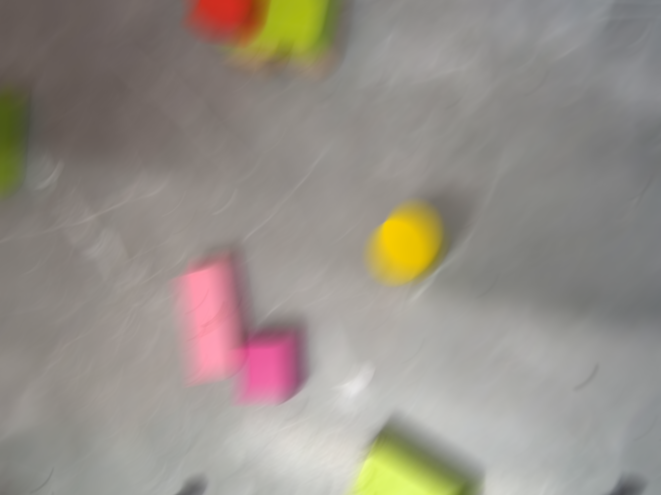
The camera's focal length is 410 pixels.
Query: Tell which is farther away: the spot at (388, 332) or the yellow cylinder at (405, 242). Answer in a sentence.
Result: Comparing the yellow cylinder at (405, 242) and the spot at (388, 332), the more distant object is the spot at (388, 332).
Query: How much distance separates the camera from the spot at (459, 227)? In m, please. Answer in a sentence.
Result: Seen from the camera, the spot at (459, 227) lies at a depth of 0.213 m.
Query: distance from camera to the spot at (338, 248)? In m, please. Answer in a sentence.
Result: The picture puts the spot at (338, 248) at a depth of 0.239 m.
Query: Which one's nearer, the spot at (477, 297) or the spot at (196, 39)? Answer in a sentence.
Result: Depth-wise, of the spot at (477, 297) and the spot at (196, 39), the nearer is the spot at (477, 297).
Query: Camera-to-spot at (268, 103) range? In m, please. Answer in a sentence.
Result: The depth of the spot at (268, 103) is 0.263 m.
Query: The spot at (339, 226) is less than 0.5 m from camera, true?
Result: Yes.
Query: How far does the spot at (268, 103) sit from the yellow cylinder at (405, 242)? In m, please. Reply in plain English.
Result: Straight-line distance, the yellow cylinder at (405, 242) to the spot at (268, 103): 0.127 m.
